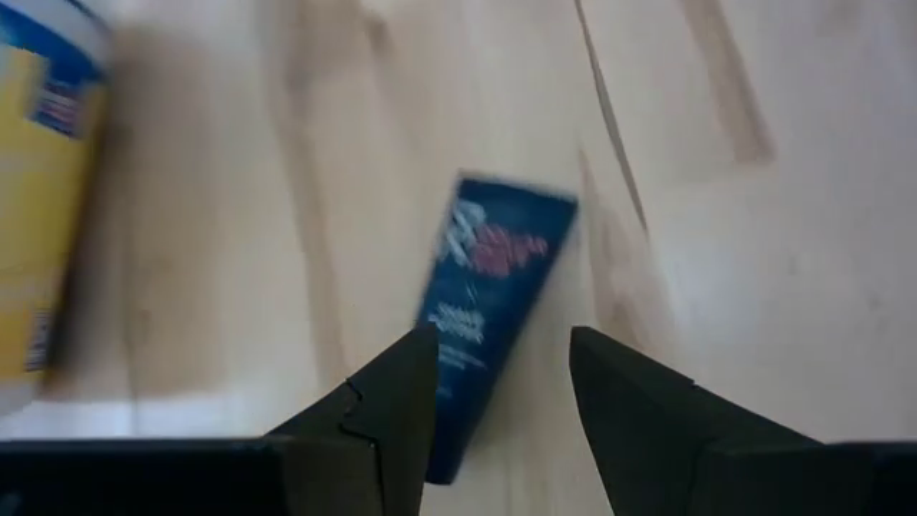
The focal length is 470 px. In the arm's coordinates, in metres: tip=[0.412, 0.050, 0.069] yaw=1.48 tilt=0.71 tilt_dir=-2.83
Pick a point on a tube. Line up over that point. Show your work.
Tube: at (489, 313)
Spot straight below the gripper: (542, 361)
Gap right in the picture ≈ -0.013 m
Gap up in the picture ≈ 0.014 m
Picture right, in the arm's axes = (cos(yaw), sin(yaw)) = (cos(1.48), sin(1.48)) = (0.091, 0.996)
Picture up, in the arm's axes = (-sin(yaw), cos(yaw)) = (-0.996, 0.091)
Move = gap right * picture right + gap up * picture up = -0.013 * (0.091, 0.996) + 0.014 * (-0.996, 0.091) = (-0.015, -0.012) m
Target = tip + move = (0.412, 0.050) + (-0.015, -0.012) = (0.397, 0.038) m
Distance to move = sqrt((-0.015)^2 + (-0.012)^2) = 0.019 m
Lined up to begin with (within 0.02 m)? 0.019 < 0.02, so yes
